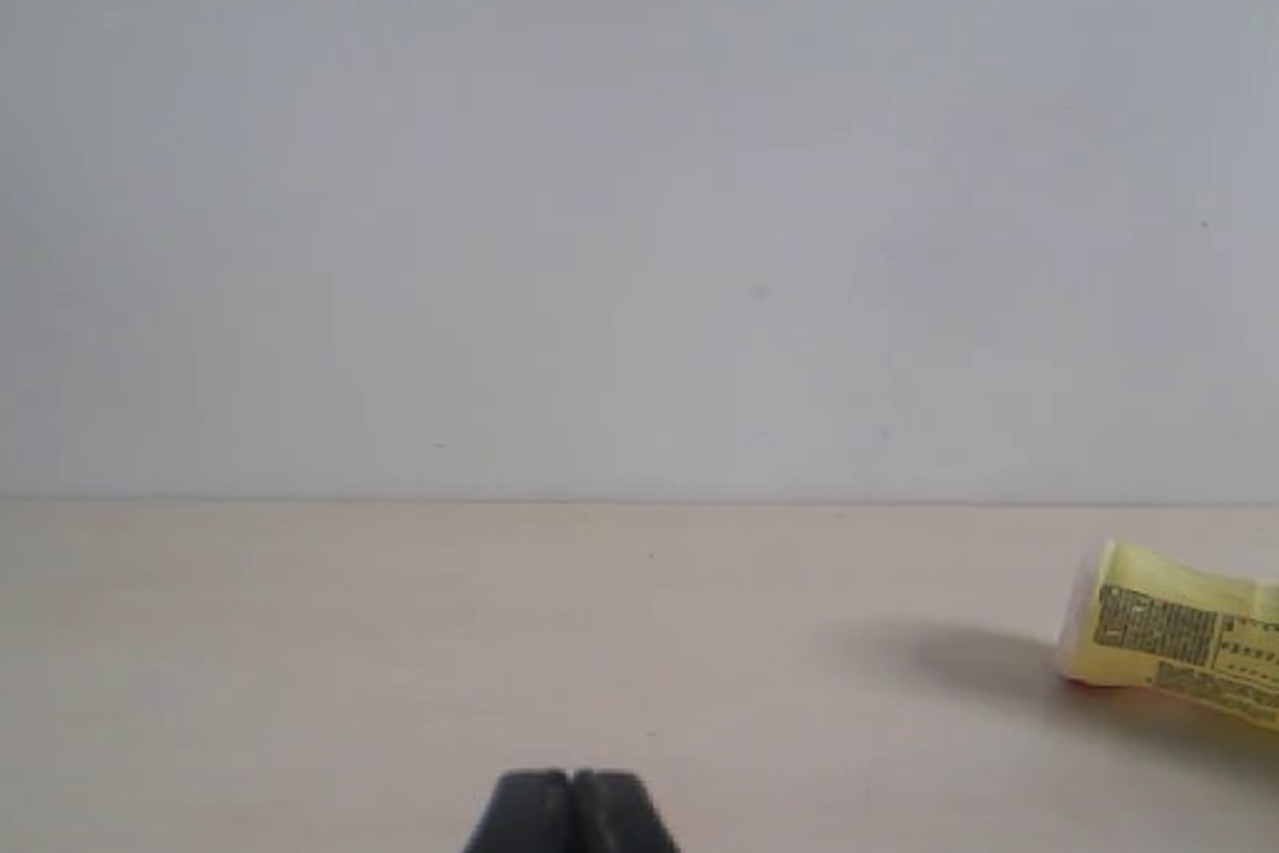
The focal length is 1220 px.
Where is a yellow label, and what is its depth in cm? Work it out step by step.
Pixel: (1267, 652)
Edge pixels: (1212, 707), (1244, 578)
Span in pixels = sqrt((1244 - 1212)**2 + (707 - 578)**2) = 133 px
True span ~ 5.6 cm
Distance = focal length * true span / span in pixels = 1220 * 5.6 / 133 = 51.4 cm
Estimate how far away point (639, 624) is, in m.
0.592
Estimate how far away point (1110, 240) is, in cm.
66.1
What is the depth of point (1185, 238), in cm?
66.1
